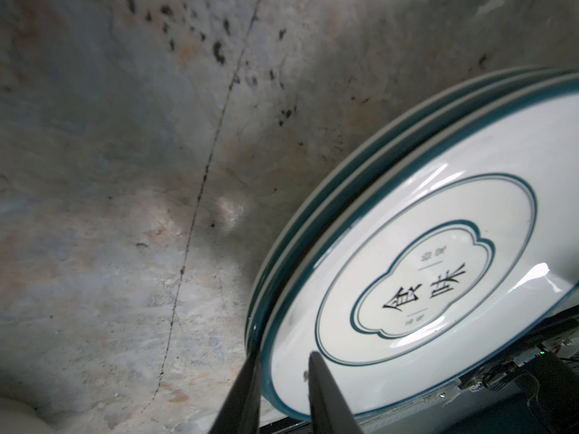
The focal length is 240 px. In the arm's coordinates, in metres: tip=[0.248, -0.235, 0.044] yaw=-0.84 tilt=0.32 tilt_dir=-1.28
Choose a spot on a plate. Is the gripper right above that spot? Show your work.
Plate: at (510, 199)
Going straight down, the gripper lands at: (278, 350)
Offset right in the picture ≈ 0.108 m
Offset up in the picture ≈ 0.043 m
Picture right, in the arm's axes = (cos(yaw), sin(yaw)) = (cos(-0.84), sin(-0.84)) = (0.667, -0.745)
Picture up, in the arm's axes = (-sin(yaw), cos(yaw)) = (0.745, 0.667)
Move = offset right × picture right + offset up × picture up = 0.108 × (0.667, -0.745) + 0.043 × (0.745, 0.667) = (0.104, -0.052) m
New position = tip + move = (0.248, -0.235) + (0.104, -0.052) = (0.352, -0.287) m
Length of the move = √(0.104² + (-0.052)²) = 0.116 m
Lined up (within 0.02 m)? 0.116 ≥ 0.02, so no
